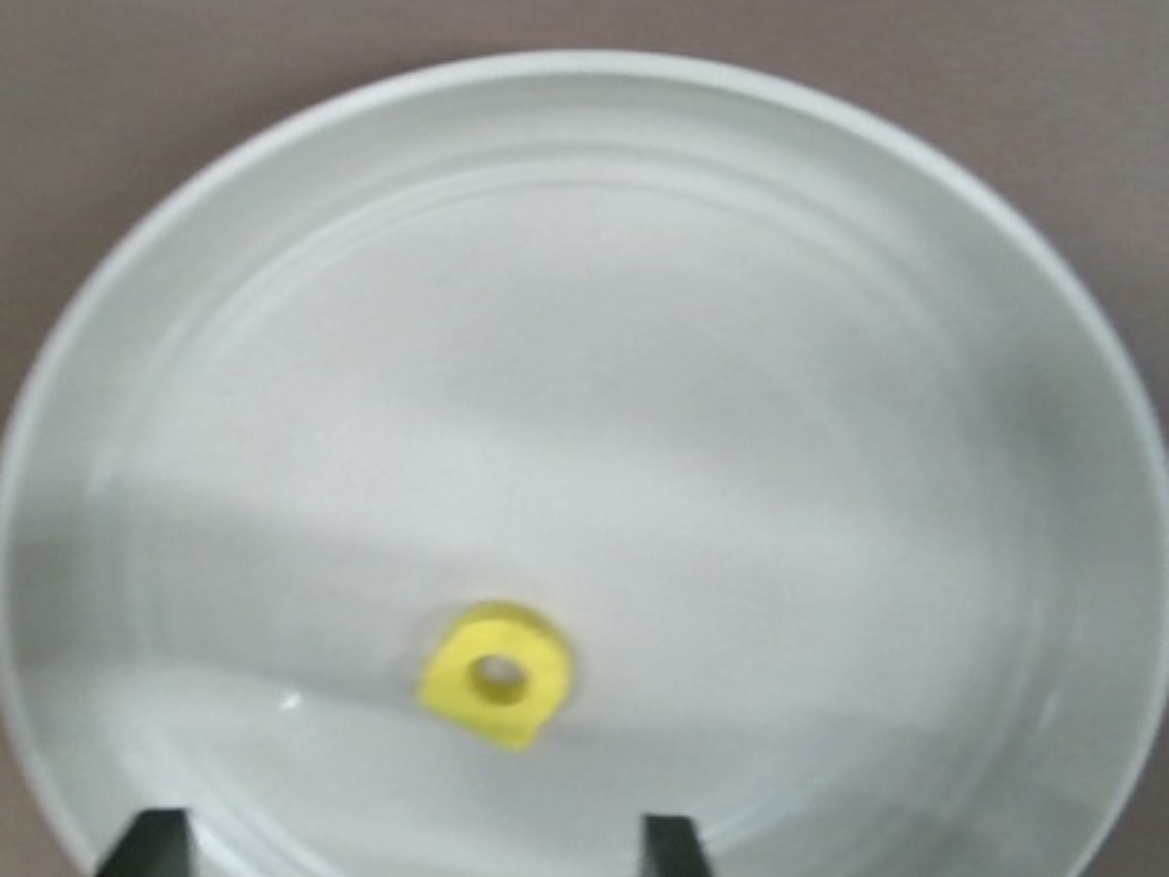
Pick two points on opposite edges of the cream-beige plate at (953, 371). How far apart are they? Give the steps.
Actual span: about 19.4 cm
Edges: (12, 740), (1144, 396)
Span in pixels = sqrt((1144 - 12)^2 + (740 - 396)^2) = 1183 px
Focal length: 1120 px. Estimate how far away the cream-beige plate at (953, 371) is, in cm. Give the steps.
Distance from the camera = focal length * actual span / span in pixels = 1120 * 19.4 / 1183 = 18.4 cm
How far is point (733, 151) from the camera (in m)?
0.168
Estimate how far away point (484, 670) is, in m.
0.210
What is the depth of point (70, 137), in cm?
18.7
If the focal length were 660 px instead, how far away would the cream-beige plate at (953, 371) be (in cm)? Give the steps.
Distance from the camera = focal length * actual span / span in pixels = 660 * 19.4 / 1183 = 10.8 cm
